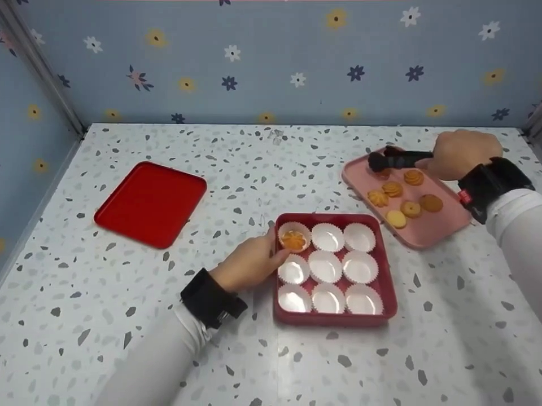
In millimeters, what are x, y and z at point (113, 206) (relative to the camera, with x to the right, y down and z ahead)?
(-334, 8, 611)

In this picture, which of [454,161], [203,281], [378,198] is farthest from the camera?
[378,198]

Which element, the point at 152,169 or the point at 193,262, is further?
the point at 152,169

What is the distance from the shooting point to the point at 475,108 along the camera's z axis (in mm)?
778

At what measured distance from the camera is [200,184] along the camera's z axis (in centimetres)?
66.2

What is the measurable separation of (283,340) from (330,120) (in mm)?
549

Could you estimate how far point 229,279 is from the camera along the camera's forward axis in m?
0.410

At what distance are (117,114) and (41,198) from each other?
28.5 centimetres

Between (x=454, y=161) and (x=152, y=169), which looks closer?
(x=454, y=161)

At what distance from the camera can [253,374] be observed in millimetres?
443

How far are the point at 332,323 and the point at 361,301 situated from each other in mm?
59

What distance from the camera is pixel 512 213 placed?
0.369 m

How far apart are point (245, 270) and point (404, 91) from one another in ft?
1.965

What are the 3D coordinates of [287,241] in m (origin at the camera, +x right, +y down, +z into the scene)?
(0.031, 0.074, 0.565)

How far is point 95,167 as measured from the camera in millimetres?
688

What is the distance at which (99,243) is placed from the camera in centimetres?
57.0

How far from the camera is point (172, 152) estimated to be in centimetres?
72.0

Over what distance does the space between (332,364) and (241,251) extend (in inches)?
8.70

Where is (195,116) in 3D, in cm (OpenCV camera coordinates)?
(-20.5, -23.4, 79.2)

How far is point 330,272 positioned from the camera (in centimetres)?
51.7

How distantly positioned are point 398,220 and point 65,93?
33.14 inches

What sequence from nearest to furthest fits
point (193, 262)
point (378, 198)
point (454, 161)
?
point (454, 161) → point (193, 262) → point (378, 198)
